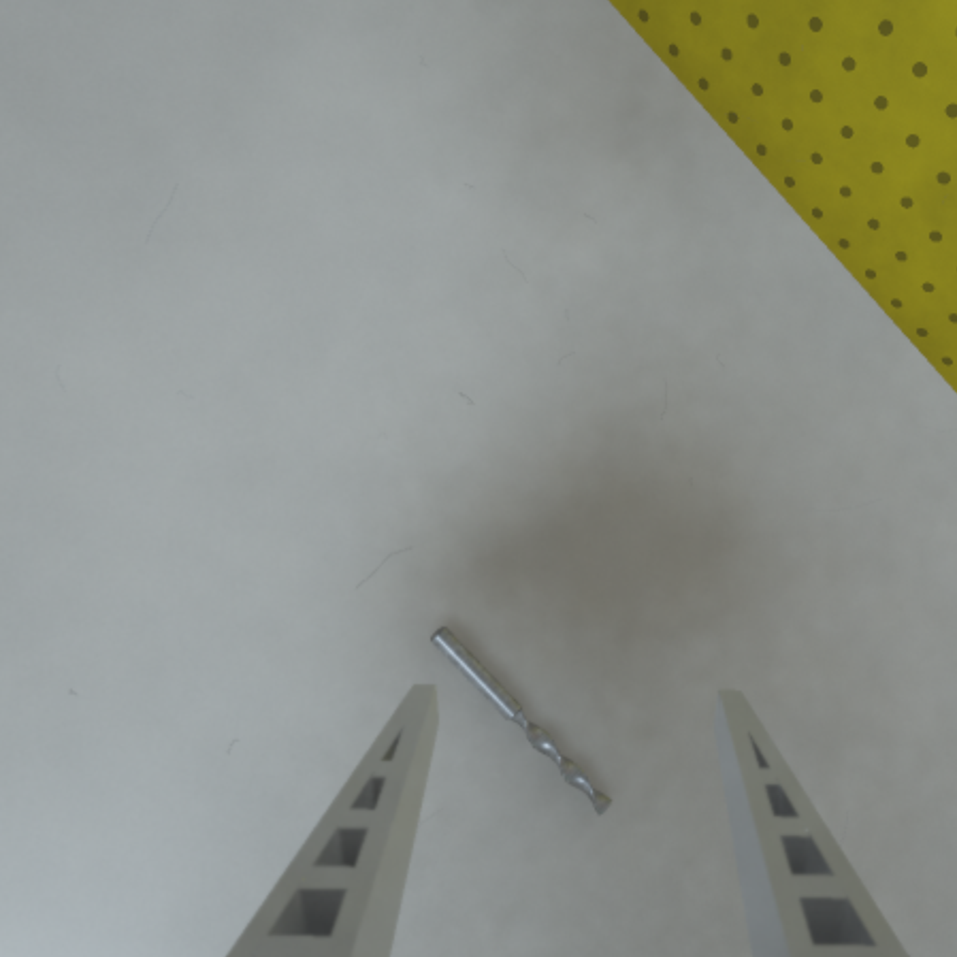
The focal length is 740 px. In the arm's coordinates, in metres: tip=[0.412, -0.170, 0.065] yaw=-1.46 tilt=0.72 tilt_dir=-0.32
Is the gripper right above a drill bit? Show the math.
Drill bit: pixel (514, 712)
Spot straight below the gripper: (501, 677)
Offset right in the image ≈ 0.003 m
Offset up in the image ≈ -0.007 m
Image right, in the arm's axes = (cos(yaw), sin(yaw)) = (cos(-1.46), sin(-1.46)) = (0.111, -0.994)
Image up, in the arm's axes = (-sin(yaw), cos(yaw)) = (0.994, 0.111)
Move = offset right · image right + offset up · image up = 0.003 · (0.111, -0.994) + (-0.007) · (0.994, 0.111) = (-0.007, -0.004) m
New position = tip + move = (0.412, -0.170) + (-0.007, -0.004) = (0.405, -0.174) m
Length of the move = √((-0.007)² + (-0.004)²) = 0.008 m
Lined up (within 0.02 m)? 0.008 < 0.02, so yes
